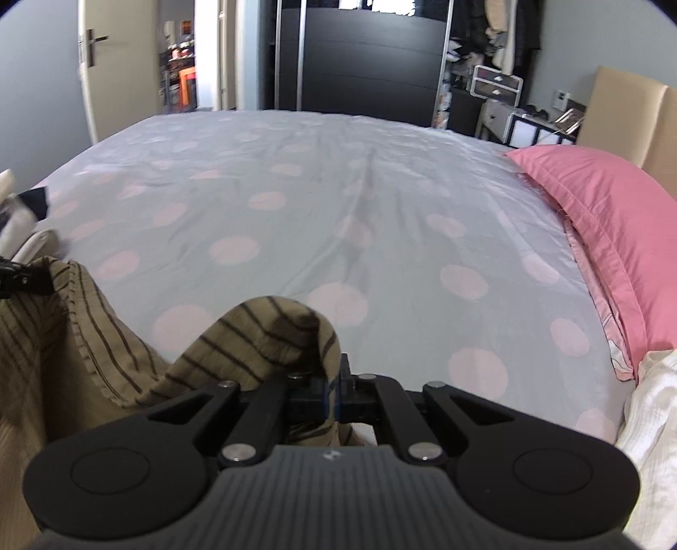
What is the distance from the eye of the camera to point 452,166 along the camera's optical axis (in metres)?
0.752

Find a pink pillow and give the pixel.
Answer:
[605,220]

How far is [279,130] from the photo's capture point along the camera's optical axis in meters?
0.881

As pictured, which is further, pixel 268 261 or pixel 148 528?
pixel 268 261

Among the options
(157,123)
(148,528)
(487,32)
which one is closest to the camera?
(148,528)

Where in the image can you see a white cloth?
[651, 406]

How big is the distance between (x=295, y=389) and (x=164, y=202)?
21.92 inches

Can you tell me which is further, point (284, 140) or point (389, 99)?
point (389, 99)

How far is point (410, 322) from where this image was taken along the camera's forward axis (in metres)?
0.356

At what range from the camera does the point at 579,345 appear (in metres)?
0.335

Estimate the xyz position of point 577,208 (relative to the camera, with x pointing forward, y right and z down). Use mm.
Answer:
(526, 532, -167)

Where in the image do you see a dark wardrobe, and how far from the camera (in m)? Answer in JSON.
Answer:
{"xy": [359, 63], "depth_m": 1.730}

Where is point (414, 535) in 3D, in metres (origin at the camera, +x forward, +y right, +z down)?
(0.035, 0.012, 0.037)

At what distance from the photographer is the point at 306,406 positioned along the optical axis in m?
0.091

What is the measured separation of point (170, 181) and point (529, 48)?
2.266 meters

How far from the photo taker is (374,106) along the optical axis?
1.913 meters

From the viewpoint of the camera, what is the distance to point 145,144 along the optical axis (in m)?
0.808

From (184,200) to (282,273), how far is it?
0.286 meters

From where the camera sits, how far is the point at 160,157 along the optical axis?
707 mm

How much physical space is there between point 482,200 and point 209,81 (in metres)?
3.598
